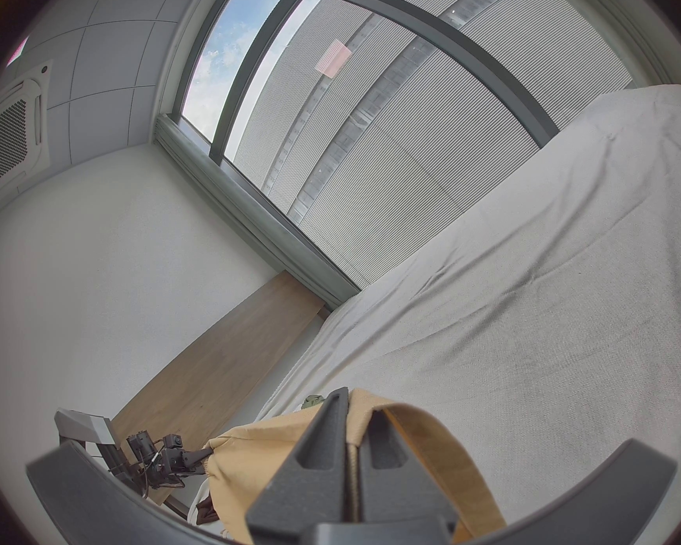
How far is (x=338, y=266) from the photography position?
4.571 feet

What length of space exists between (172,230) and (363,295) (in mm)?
1374

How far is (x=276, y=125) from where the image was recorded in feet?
3.702

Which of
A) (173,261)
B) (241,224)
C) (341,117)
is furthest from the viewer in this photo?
(241,224)

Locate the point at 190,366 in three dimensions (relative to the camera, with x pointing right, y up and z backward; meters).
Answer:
(-0.731, -0.438, -0.788)

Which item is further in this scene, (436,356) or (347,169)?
(347,169)

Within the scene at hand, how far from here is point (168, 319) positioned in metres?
0.889

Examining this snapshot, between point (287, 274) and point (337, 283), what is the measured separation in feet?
1.267

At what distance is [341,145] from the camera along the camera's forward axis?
103.6 centimetres

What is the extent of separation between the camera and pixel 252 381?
901 millimetres

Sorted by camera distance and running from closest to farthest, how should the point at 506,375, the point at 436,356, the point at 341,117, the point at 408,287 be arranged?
the point at 506,375 → the point at 436,356 → the point at 408,287 → the point at 341,117

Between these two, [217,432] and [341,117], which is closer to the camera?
[217,432]

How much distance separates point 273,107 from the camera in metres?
1.073

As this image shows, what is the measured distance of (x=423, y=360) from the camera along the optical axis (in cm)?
31.0

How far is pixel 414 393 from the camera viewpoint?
0.265m

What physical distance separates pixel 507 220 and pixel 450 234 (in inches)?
11.74

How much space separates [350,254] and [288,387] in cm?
85.9

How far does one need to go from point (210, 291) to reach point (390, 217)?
115.4cm

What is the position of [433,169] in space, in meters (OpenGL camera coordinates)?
(0.452, 0.513, -0.888)

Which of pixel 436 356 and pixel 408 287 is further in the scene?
pixel 408 287

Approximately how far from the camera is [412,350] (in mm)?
358

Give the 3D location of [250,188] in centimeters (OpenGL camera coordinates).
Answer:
(-67.0, 62.8, -139.7)

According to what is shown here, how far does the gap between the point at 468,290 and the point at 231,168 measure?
5.773 ft
